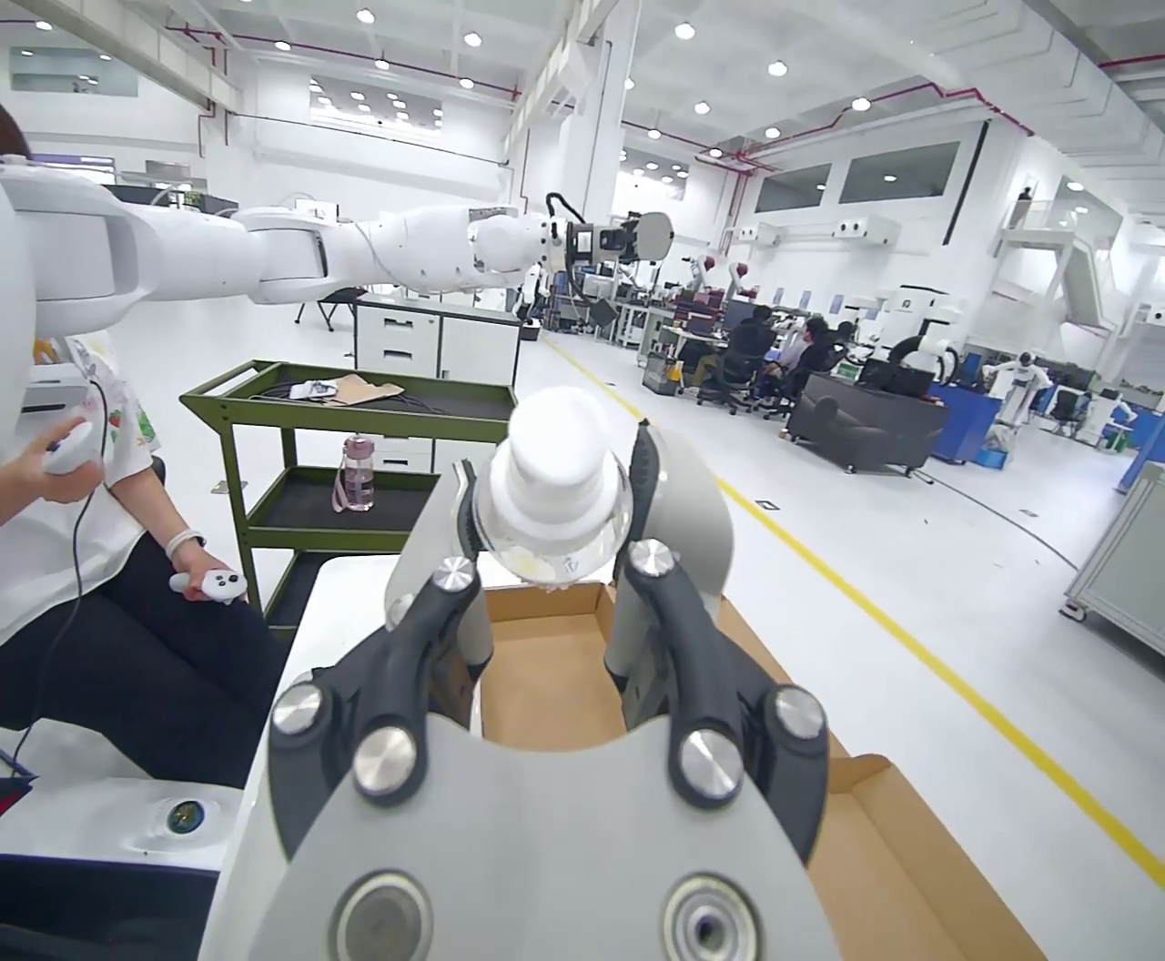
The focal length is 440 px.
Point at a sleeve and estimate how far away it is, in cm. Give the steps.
Position in the image: (131, 441)
Endpoints: (101, 356), (135, 473)
Size in the image = √((135 − 101)² + (473 − 356)²) = 122 px
Actual size ≈ 20.1 cm
Depth = focal length × actual size / size in the image = 440 × 20.1 / 122 = 72.5 cm
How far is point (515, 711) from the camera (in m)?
0.547
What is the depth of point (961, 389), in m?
3.198
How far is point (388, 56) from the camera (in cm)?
567.0
